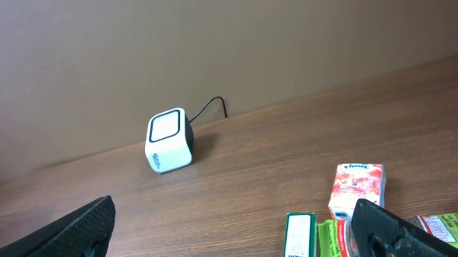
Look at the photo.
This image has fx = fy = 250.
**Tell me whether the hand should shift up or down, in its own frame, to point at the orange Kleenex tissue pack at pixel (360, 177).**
down

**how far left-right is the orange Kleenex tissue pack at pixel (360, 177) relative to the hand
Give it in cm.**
right: 14.7

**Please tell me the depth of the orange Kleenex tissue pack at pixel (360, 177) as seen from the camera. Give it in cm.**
28.6

